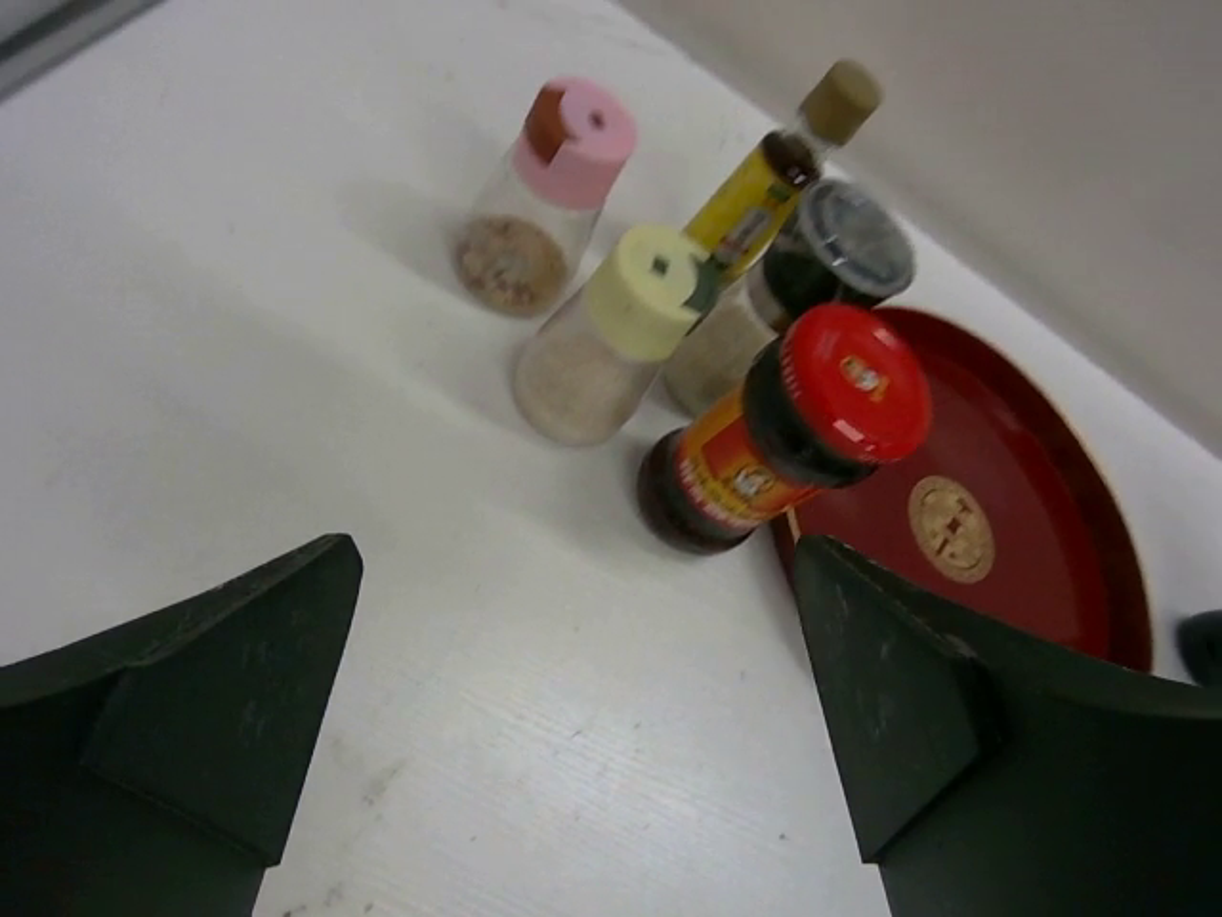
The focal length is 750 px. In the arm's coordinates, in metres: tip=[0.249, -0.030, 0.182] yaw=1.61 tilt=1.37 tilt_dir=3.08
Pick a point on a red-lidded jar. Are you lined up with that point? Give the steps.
Red-lidded jar: at (829, 405)
Where the gripper would land, going straight down: (391, 695)
Error right in the picture ≈ 0.115 m
Error up in the picture ≈ 0.086 m
Picture right, in the arm's axes = (cos(yaw), sin(yaw)) = (cos(1.61), sin(1.61)) = (-0.039, 0.999)
Picture up, in the arm's axes = (-sin(yaw), cos(yaw)) = (-0.999, -0.039)
Move = error right × picture right + error up × picture up = 0.115 × (-0.039, 0.999) + 0.086 × (-0.999, -0.039) = (-0.090, 0.112) m
Goal = tip + move = (0.249, -0.030) + (-0.090, 0.112) = (0.159, 0.082) m
Distance to move = √((-0.090)² + 0.112²) = 0.144 m
Lined up (within 0.02 m)? 0.144 ≥ 0.02, so no
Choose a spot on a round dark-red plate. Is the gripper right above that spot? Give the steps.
Round dark-red plate: at (999, 516)
Where the gripper would land, going straight down: (391, 695)
Error right in the picture ≈ 0.376 m
Error up in the picture ≈ 0.137 m
Picture right, in the arm's axes = (cos(yaw), sin(yaw)) = (cos(1.61), sin(1.61)) = (-0.039, 0.999)
Picture up, in the arm's axes = (-sin(yaw), cos(yaw)) = (-0.999, -0.039)
Move = error right × picture right + error up × picture up = 0.376 × (-0.039, 0.999) + 0.137 × (-0.999, -0.039) = (-0.152, 0.370) m
Goal = tip + move = (0.249, -0.030) + (-0.152, 0.370) = (0.097, 0.340) m
Distance to move = √((-0.152)² + 0.370²) = 0.400 m
Lined up (within 0.02 m)? 0.400 ≥ 0.02, so no
